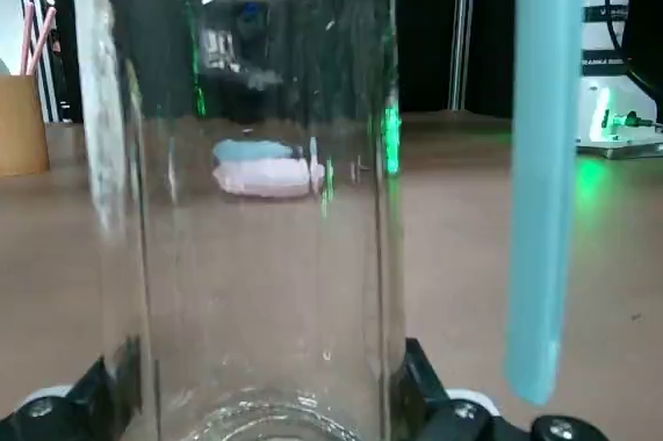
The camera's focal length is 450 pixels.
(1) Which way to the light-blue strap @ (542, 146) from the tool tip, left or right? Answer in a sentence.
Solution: To center on the light-blue strap @ (542, 146), the arm must translate right.
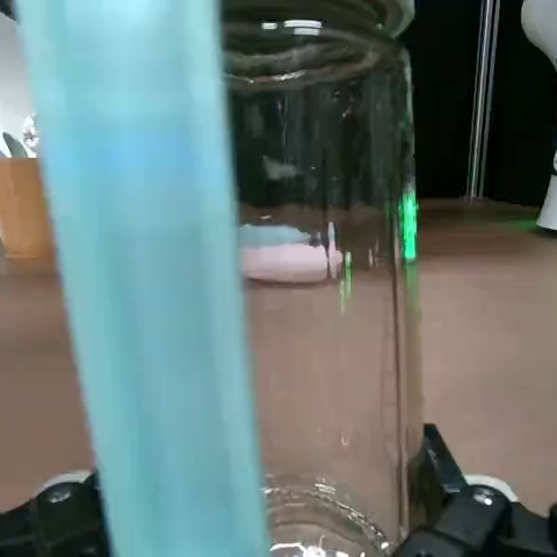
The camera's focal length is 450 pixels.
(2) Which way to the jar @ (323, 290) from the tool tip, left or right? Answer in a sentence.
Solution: To center on the jar @ (323, 290), the arm must translate right.
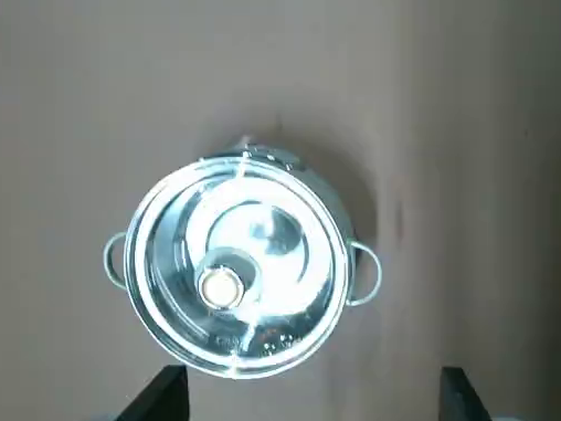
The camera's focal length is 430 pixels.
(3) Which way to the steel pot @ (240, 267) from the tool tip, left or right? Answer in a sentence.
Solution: To center on the steel pot @ (240, 267), the arm must translate left.
